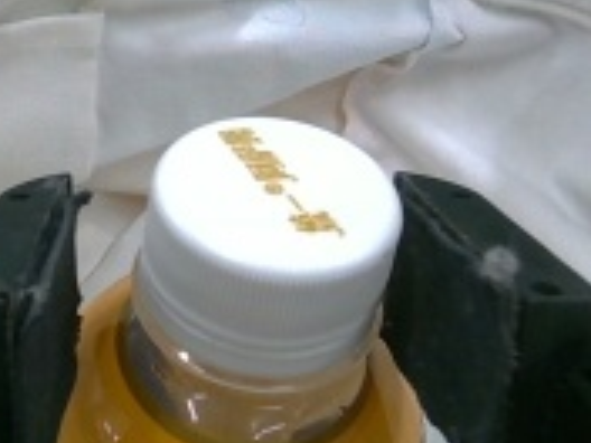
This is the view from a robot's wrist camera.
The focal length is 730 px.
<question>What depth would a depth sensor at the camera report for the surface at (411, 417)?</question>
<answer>9.3 centimeters</answer>
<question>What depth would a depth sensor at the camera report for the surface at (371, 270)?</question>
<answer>6.8 centimeters</answer>
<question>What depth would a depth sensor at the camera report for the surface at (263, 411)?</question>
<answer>8.0 centimeters</answer>
